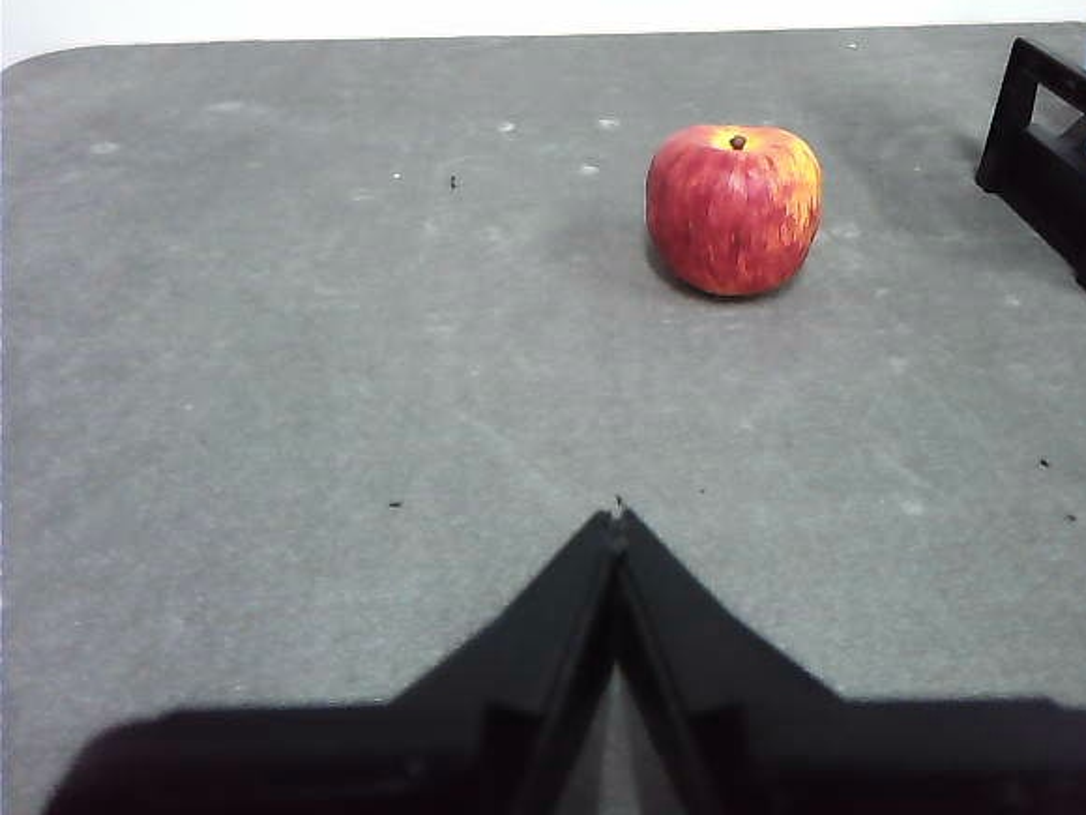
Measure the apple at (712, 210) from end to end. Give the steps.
Real size ≈ 7.3 cm
Opposite edges: (646, 210), (821, 210)
Apparent size = 821 - 646 = 175 px
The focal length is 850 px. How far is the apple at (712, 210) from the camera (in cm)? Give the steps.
Distance from the camera = focal length * real size / apparent size = 850 * 7.3 / 175 = 35.5 cm
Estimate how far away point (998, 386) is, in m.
0.328
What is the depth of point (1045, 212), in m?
0.423
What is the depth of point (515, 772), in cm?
6.6
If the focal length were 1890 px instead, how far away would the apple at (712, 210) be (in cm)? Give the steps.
Distance from the camera = focal length * real size / apparent size = 1890 * 7.3 / 175 = 78.8 cm
